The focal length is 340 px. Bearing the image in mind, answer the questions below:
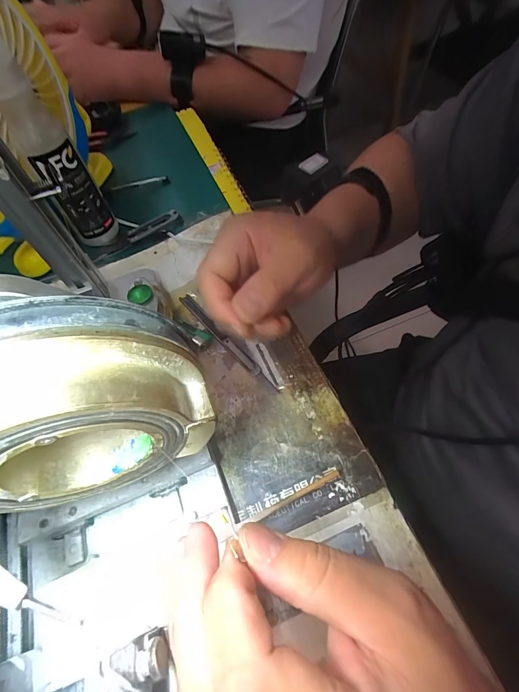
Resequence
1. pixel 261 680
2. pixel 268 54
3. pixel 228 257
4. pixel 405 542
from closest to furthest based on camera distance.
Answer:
pixel 261 680
pixel 228 257
pixel 405 542
pixel 268 54

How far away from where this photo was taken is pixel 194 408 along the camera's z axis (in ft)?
0.53

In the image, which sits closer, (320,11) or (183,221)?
(183,221)

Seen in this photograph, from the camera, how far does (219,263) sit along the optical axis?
210 millimetres

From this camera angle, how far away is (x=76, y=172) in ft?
1.15

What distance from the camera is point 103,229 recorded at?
409mm

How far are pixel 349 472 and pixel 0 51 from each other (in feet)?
1.43

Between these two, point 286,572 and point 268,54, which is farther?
point 268,54

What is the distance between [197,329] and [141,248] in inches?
6.03

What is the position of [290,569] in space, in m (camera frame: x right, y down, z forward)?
(0.011, 0.080, 0.122)

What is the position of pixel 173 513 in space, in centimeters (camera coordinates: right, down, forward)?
(-6.2, 12.1, 24.5)

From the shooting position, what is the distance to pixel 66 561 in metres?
0.24

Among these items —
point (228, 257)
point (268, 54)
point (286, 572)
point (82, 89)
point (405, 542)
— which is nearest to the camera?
point (286, 572)

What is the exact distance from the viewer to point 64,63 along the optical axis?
622 millimetres

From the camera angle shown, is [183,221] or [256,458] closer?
[256,458]

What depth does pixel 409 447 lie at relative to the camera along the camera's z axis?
346 mm

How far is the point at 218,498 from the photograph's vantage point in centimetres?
25.0

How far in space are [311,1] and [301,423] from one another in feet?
2.18

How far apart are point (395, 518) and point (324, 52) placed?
82.6cm

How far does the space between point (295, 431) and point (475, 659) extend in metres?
0.17

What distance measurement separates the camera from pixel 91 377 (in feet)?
0.40

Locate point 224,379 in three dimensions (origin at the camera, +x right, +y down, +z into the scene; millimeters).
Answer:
(-33, 32, 324)

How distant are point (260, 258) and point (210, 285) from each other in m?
0.04
